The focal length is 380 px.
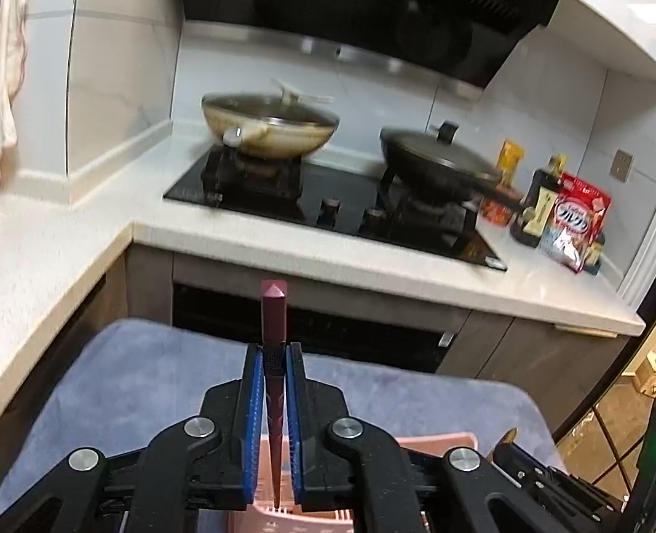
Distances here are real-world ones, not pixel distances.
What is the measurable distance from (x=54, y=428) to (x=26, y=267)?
0.245 m

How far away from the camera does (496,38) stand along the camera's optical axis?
791 millimetres

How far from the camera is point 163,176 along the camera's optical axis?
771mm

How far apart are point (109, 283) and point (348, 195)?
58.5 centimetres

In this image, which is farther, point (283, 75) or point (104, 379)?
point (283, 75)

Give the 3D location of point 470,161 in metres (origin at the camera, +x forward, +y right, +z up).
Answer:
(0.777, 0.320, 0.226)

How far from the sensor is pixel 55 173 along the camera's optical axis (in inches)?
21.07

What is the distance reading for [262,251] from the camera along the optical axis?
62.2 cm

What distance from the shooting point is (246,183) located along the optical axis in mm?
808

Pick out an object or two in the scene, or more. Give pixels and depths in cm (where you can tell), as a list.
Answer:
- dark red chopstick (273, 311)
- white L-shaped counter (26, 249): 43.3 cm

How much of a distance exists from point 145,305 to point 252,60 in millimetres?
747

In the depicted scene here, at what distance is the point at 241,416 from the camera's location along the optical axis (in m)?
0.081

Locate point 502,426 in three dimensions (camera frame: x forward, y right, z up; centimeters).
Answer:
(48.6, 26.7, -23.5)

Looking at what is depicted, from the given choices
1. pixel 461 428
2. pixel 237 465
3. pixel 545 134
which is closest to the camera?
pixel 237 465

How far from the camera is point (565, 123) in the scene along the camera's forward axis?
42.48 inches

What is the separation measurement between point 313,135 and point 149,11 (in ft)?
1.625

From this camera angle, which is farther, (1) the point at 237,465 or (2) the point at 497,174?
(2) the point at 497,174

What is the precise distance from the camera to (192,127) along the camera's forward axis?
3.473 ft
